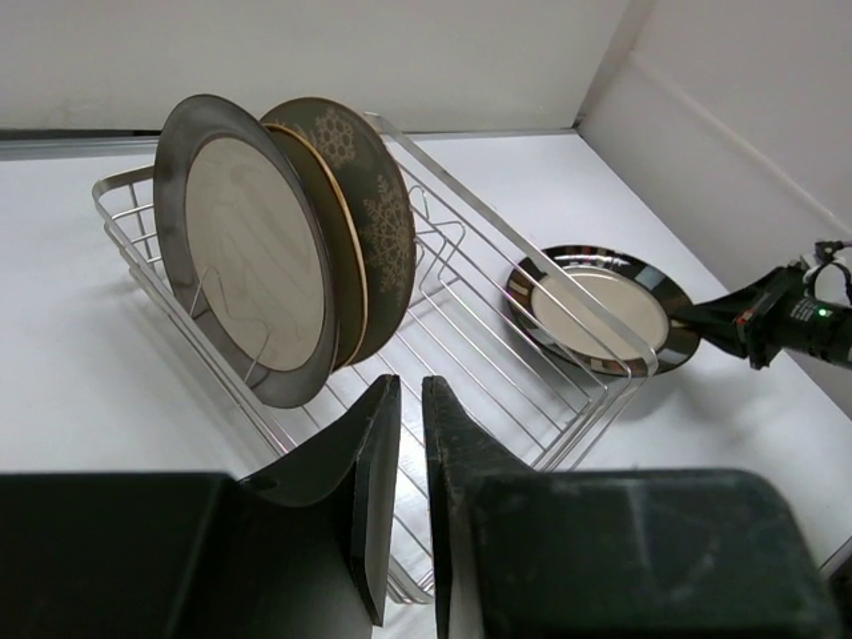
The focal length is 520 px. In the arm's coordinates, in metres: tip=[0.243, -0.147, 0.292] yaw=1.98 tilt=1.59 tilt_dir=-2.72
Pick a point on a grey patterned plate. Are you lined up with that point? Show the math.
Grey patterned plate: pixel (365, 169)
Spot straight below the gripper: (305, 605)
Gap right in the picture: about -0.015 m, after correcting for the viewing angle (in raw pixels, the point is right of the landing spot)
Gap up in the picture: about 0.228 m
Picture right, in the arm's axes = (cos(yaw), sin(yaw)) = (cos(1.98), sin(1.98)) = (-0.398, 0.917)
Picture up, in the arm's axes = (-sin(yaw), cos(yaw)) = (-0.917, -0.398)
Move = gap right * picture right + gap up * picture up = -0.015 * (-0.398, 0.917) + 0.228 * (-0.917, -0.398) = (-0.203, -0.104) m
New position = tip + move = (0.243, -0.147) + (-0.203, -0.104) = (0.040, -0.251) m
Distance to move = sqrt((-0.203)^2 + (-0.104)^2) = 0.228 m
Lined up (within 0.02 m)? 0.228 >= 0.02, so no
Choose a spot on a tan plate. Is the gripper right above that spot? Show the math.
Tan plate: pixel (321, 185)
Spot straight below the gripper: (305, 605)
Gap right in the picture: about -0.040 m, after correcting for the viewing angle (in raw pixels, the point is right of the landing spot)
Gap up in the picture: about 0.196 m
Picture right, in the arm's axes = (cos(yaw), sin(yaw)) = (cos(1.98), sin(1.98)) = (-0.398, 0.917)
Picture up, in the arm's axes = (-sin(yaw), cos(yaw)) = (-0.917, -0.398)
Move = gap right * picture right + gap up * picture up = -0.040 * (-0.398, 0.917) + 0.196 * (-0.917, -0.398) = (-0.164, -0.115) m
New position = tip + move = (0.243, -0.147) + (-0.164, -0.115) = (0.079, -0.262) m
Distance to move = sqrt((-0.164)^2 + (-0.115)^2) = 0.200 m
Lined up (within 0.02 m)? 0.200 >= 0.02, so no
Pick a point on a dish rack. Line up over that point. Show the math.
Dish rack: pixel (549, 409)
Spot straight below the gripper: (305, 605)
Gap right in the picture: about 0.214 m
Gap up in the picture: about 0.193 m
Picture right, in the arm's axes = (cos(yaw), sin(yaw)) = (cos(1.98), sin(1.98)) = (-0.398, 0.917)
Picture up, in the arm's axes = (-sin(yaw), cos(yaw)) = (-0.917, -0.398)
Move = gap right * picture right + gap up * picture up = 0.214 * (-0.398, 0.917) + 0.193 * (-0.917, -0.398) = (-0.262, 0.119) m
New position = tip + move = (0.243, -0.147) + (-0.262, 0.119) = (-0.019, -0.028) m
Distance to move = sqrt((-0.262)^2 + 0.119^2) = 0.288 m
Already lined up (within 0.02 m)? 0.288 >= 0.02, so no
